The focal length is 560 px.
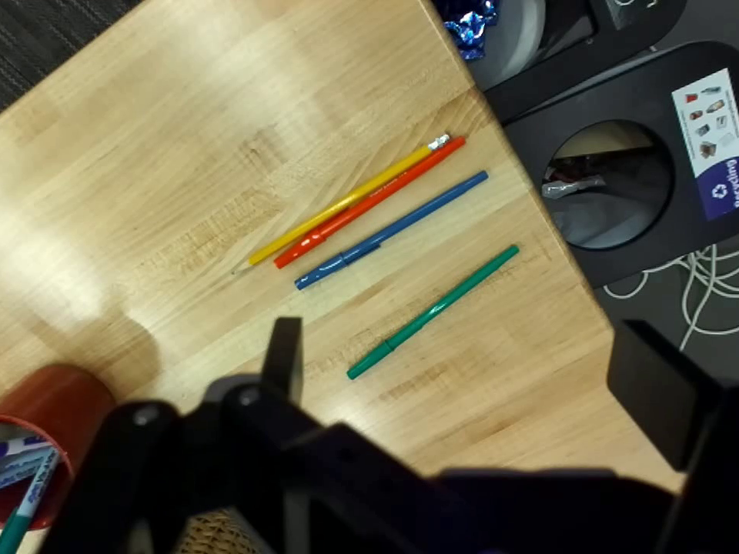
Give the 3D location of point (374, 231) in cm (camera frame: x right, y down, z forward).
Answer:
(0.3, -3.2, 39.4)

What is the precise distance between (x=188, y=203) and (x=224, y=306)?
7.9 cm

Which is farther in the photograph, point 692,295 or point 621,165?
point 692,295

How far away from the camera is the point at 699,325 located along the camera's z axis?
1.59 metres

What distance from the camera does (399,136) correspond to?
14.69 inches

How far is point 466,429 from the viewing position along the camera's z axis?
0.44m

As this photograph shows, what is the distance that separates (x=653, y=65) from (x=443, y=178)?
620 millimetres

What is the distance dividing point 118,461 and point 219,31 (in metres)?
0.32

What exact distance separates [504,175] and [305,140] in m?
0.14

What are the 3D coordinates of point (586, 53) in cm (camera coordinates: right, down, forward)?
(31.4, -32.3, 82.5)

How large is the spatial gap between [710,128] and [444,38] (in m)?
0.68

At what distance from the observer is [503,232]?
0.39 meters

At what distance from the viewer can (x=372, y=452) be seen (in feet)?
0.30

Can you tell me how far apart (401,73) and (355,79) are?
0.097 ft

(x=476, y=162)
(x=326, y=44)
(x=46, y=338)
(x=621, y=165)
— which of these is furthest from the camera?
(x=621, y=165)

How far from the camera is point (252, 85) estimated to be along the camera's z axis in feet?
1.18

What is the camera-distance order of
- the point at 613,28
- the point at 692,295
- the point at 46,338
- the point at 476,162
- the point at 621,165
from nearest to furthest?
1. the point at 476,162
2. the point at 46,338
3. the point at 613,28
4. the point at 621,165
5. the point at 692,295

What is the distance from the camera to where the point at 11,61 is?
1.35 m

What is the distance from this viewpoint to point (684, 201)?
89.1cm

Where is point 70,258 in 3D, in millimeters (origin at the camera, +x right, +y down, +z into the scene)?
(-214, -13, 399)

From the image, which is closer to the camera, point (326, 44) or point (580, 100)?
point (326, 44)

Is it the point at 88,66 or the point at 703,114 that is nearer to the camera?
the point at 88,66

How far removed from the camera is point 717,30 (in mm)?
1310
